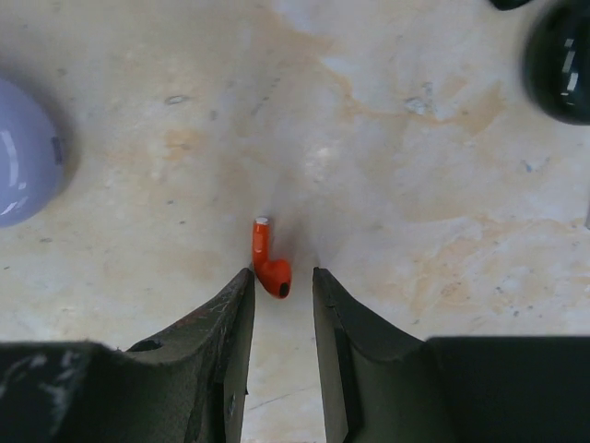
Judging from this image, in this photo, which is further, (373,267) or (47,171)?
(373,267)

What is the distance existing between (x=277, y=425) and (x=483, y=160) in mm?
164

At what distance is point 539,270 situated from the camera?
17.3 centimetres

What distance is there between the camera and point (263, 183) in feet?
0.447

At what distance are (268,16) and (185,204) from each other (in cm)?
7.1

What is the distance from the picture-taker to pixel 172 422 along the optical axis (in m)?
0.053

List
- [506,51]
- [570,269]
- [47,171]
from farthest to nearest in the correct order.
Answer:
[570,269]
[506,51]
[47,171]

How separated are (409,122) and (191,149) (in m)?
0.081

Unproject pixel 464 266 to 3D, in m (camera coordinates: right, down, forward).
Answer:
(0.078, 0.019, 0.166)

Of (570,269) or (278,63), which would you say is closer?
(278,63)

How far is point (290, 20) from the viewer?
0.382ft

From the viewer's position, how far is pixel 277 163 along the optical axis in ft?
0.441

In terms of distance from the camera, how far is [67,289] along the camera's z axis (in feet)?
0.465

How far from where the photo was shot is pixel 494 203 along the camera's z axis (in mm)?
155

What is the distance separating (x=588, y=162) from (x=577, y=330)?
0.319 feet

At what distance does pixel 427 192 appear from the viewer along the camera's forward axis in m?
0.148

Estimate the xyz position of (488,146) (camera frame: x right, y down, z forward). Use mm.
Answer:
(78, -31, 144)

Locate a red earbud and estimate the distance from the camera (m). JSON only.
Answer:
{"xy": [268, 262], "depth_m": 0.148}
